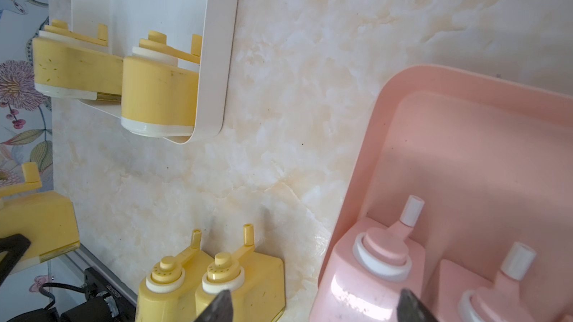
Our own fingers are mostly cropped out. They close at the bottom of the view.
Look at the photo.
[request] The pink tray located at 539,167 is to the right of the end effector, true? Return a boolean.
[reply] true
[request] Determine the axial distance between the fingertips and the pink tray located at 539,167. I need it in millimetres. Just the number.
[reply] 78
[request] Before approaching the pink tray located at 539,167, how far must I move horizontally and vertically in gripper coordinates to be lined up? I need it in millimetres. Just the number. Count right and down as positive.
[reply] 143, -20
